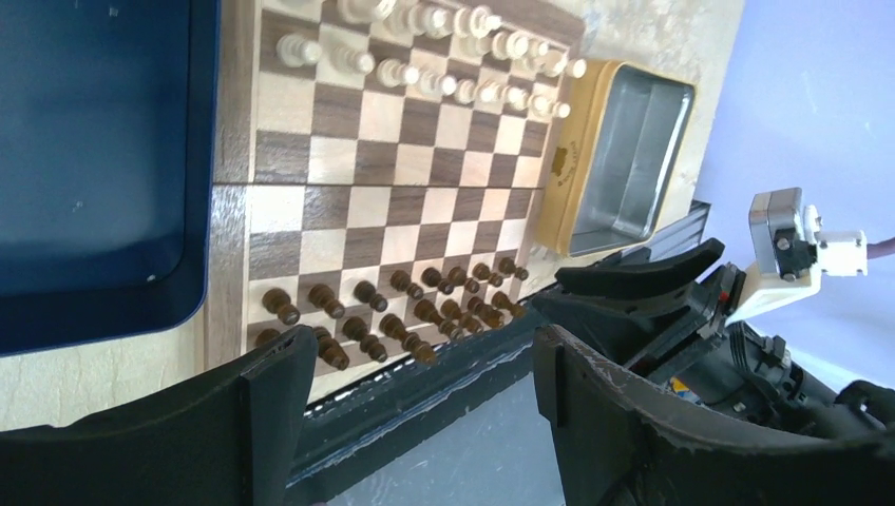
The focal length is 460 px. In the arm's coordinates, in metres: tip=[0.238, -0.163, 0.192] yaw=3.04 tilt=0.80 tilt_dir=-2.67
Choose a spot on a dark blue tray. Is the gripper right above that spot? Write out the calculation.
Dark blue tray: at (110, 62)
Where the gripper would land: (258, 212)
Error right in the picture ≈ -0.048 m
Error up in the picture ≈ 0.078 m
Picture right, in the arm's axes = (cos(yaw), sin(yaw)) = (cos(3.04), sin(3.04)) = (-0.995, 0.101)
Picture up, in the arm's axes = (-sin(yaw), cos(yaw)) = (-0.101, -0.995)
Move = error right * picture right + error up * picture up = -0.048 * (-0.995, 0.101) + 0.078 * (-0.101, -0.995) = (0.040, -0.082) m
Goal = tip + move = (0.238, -0.163) + (0.040, -0.082) = (0.278, -0.245) m
Length of the move = sqrt(0.040^2 + (-0.082)^2) = 0.091 m
Lined up (within 0.02 m)? 0.091 >= 0.02, so no
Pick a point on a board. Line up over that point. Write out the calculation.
Board: at (393, 185)
Where the gripper would land: (258, 212)
Error right in the picture ≈ 0.090 m
Error up in the picture ≈ 0.000 m
Picture right, in the arm's axes = (cos(yaw), sin(yaw)) = (cos(3.04), sin(3.04)) = (-0.995, 0.101)
Picture up, in the arm's axes = (-sin(yaw), cos(yaw)) = (-0.101, -0.995)
Move = error right * picture right + error up * picture up = 0.090 * (-0.995, 0.101) + 0.000 * (-0.101, -0.995) = (-0.090, 0.009) m
Goal = tip + move = (0.238, -0.163) + (-0.090, 0.009) = (0.148, -0.154) m
Length of the move = sqrt((-0.090)^2 + 0.009^2) = 0.090 m
Lined up already (within 0.02 m)? 0.090 >= 0.02, so no
